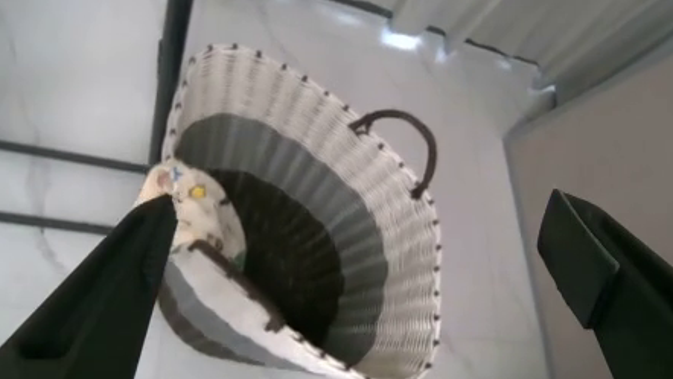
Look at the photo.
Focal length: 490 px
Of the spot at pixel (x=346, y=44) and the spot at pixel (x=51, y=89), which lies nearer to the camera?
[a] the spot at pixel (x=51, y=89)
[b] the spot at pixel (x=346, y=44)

a

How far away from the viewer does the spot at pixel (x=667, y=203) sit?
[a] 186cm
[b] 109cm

b

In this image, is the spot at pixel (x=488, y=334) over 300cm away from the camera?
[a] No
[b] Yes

a

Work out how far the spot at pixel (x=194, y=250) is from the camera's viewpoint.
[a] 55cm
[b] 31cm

a

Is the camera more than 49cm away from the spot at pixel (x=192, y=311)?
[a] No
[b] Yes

b

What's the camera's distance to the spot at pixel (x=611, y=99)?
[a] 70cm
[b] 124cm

b

